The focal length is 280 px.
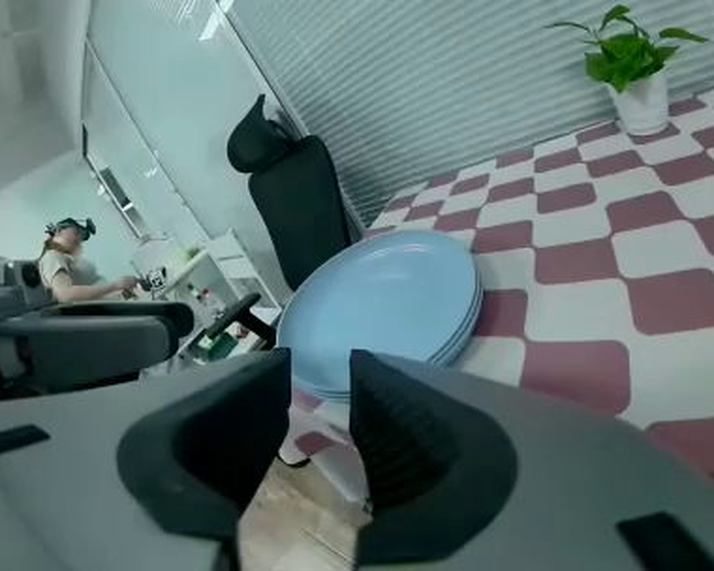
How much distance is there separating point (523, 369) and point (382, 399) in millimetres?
192

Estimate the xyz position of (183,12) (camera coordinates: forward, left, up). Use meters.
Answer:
(0.569, 0.600, 0.929)

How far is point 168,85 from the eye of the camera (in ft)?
2.807

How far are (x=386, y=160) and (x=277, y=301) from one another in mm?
837

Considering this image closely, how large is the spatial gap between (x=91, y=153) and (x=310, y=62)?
128.54 inches

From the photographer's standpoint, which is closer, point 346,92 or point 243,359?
point 243,359

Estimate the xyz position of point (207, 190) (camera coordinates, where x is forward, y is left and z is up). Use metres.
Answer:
(1.254, 0.761, 0.458)

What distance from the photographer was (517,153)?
53.8 cm

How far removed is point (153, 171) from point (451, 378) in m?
2.010

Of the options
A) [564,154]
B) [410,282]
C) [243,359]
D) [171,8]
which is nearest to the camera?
[243,359]

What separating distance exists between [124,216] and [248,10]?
315.7 cm

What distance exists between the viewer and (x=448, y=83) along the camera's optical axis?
52.4cm

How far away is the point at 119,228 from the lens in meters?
2.573

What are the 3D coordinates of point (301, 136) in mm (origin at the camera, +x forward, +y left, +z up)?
(775, 166, 457)

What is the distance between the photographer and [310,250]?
0.855m

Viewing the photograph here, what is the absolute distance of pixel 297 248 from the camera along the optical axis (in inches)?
35.83

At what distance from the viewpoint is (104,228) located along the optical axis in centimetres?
244.8

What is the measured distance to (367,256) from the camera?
0.428m

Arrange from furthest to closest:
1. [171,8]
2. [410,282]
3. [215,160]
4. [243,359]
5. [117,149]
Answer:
[117,149]
[215,160]
[171,8]
[410,282]
[243,359]

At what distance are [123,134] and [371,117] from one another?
6.031 feet

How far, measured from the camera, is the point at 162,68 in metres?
0.798

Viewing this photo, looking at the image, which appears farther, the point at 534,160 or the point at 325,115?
the point at 325,115
